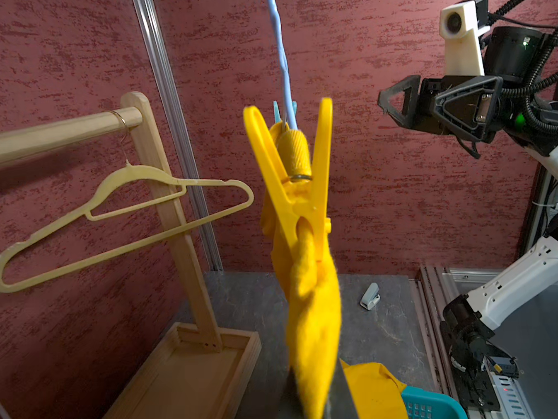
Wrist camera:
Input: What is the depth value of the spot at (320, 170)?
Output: 94 millimetres.
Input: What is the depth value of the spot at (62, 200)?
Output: 579 millimetres.
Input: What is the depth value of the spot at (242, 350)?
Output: 731 millimetres.
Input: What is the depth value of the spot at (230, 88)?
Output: 798 millimetres.
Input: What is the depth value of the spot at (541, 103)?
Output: 331 millimetres.
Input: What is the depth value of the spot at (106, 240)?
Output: 668 millimetres.
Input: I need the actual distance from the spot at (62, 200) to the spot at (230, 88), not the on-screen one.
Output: 457 millimetres.
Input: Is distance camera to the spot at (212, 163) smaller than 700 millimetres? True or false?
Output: False.
